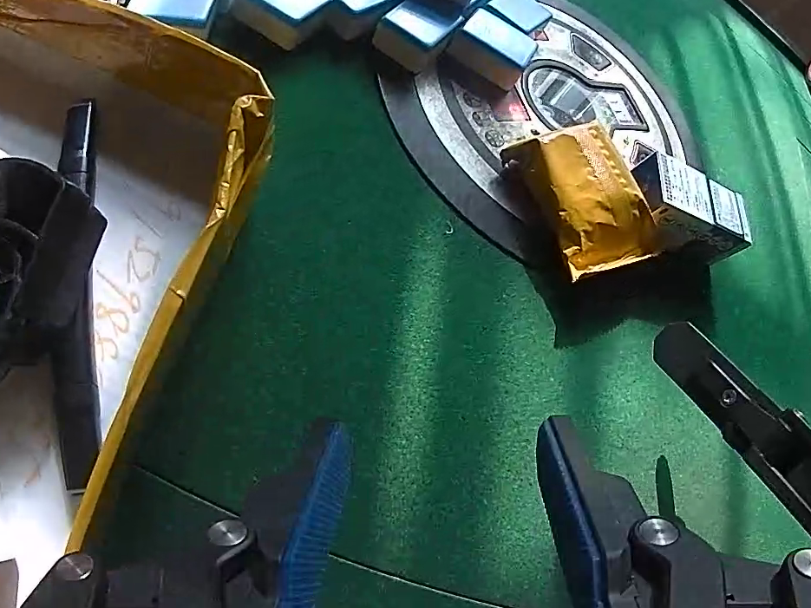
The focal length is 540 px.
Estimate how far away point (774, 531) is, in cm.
25.2
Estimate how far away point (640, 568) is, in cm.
7.3
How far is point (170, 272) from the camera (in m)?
0.169
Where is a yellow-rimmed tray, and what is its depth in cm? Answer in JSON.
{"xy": [245, 139], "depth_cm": 15.9}
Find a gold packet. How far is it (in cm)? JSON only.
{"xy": [590, 199], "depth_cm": 23.6}
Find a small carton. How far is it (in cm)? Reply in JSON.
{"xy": [697, 203], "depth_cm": 25.8}
